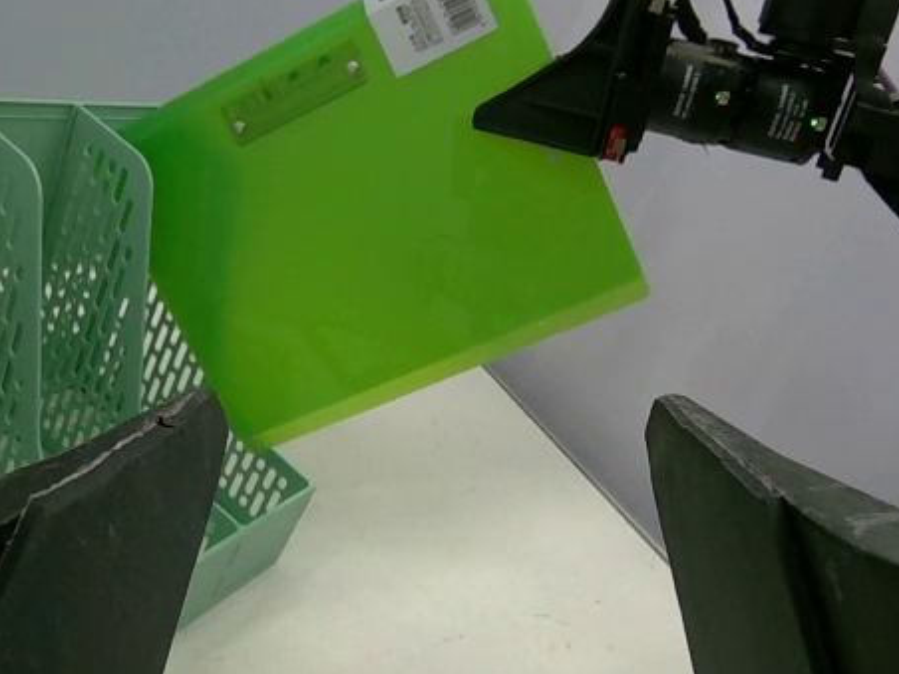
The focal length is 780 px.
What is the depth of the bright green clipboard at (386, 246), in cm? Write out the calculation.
True size ≈ 24.0 cm
Edges: (297, 34), (442, 379)
Size in pixels = √((442 - 297)² + (379 - 34)²) = 374 px
Distance from the camera = focal length · true size / size in pixels = 780 · 24.0 / 374 = 50.1 cm
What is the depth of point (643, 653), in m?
0.760
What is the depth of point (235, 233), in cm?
52.8
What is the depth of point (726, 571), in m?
0.107
